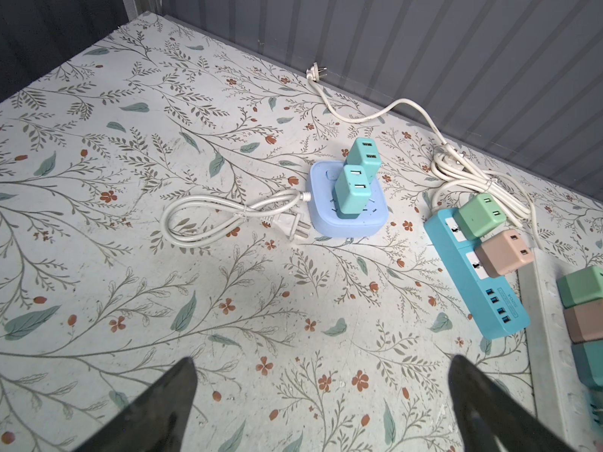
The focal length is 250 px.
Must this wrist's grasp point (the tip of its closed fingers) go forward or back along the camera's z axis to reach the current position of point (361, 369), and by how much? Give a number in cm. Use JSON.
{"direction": "forward", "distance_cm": 15.3}

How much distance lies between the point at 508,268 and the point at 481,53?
0.352 m

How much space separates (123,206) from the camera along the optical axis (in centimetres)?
28.2

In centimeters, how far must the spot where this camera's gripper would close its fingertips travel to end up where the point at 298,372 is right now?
16.1

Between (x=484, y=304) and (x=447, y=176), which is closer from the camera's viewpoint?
(x=484, y=304)

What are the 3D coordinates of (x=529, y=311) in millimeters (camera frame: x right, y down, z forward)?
(297, 104, 307)

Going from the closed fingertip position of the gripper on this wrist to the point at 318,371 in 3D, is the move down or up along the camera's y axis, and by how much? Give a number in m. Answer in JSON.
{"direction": "down", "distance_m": 0.078}

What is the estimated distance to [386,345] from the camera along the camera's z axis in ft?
0.862

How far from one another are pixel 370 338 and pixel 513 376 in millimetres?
179

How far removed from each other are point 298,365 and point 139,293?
15.8cm

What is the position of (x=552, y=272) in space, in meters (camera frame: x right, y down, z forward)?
(0.347, 0.061, 0.323)

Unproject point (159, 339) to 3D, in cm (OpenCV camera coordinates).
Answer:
(-12.1, 9.2, 22.9)

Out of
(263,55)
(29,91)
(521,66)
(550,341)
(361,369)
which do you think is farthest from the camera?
(263,55)

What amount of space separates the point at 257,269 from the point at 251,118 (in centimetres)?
22.5

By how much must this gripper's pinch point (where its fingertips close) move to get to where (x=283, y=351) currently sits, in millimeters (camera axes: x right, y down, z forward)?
(-23, 60, 148)

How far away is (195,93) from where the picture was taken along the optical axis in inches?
15.30

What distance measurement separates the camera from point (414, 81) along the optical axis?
1.536 feet

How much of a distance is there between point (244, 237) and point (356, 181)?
13.7 centimetres

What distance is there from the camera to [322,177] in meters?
0.319

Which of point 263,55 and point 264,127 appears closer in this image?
point 264,127

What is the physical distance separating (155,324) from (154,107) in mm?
269

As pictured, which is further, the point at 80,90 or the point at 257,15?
the point at 257,15

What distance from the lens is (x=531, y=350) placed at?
288 mm

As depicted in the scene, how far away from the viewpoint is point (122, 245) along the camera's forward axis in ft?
0.857

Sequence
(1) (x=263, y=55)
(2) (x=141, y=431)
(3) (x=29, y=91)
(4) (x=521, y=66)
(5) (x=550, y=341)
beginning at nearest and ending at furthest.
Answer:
(2) (x=141, y=431) < (5) (x=550, y=341) < (3) (x=29, y=91) < (4) (x=521, y=66) < (1) (x=263, y=55)

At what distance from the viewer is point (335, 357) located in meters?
0.248

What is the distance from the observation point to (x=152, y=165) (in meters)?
0.313
